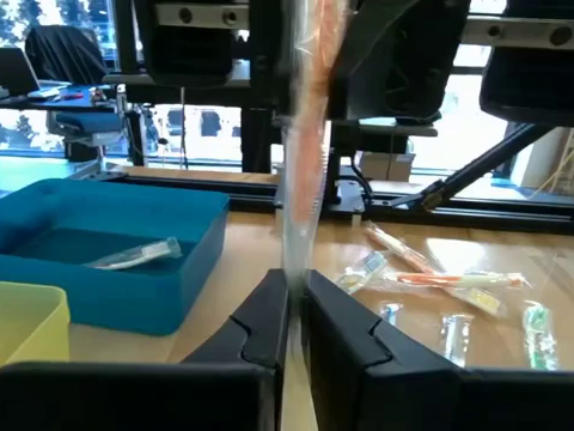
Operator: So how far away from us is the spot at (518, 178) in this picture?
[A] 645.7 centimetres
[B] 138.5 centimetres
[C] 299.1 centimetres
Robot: C
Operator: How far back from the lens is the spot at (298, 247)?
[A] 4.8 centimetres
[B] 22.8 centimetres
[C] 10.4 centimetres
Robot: C
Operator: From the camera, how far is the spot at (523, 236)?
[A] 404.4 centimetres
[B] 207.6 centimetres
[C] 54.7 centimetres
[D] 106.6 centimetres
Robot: C
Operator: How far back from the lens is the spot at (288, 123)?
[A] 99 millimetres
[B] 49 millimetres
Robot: A
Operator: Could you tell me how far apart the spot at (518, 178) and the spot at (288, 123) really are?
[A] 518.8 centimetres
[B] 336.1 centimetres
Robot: B
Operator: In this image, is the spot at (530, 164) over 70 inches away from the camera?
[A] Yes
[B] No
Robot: A
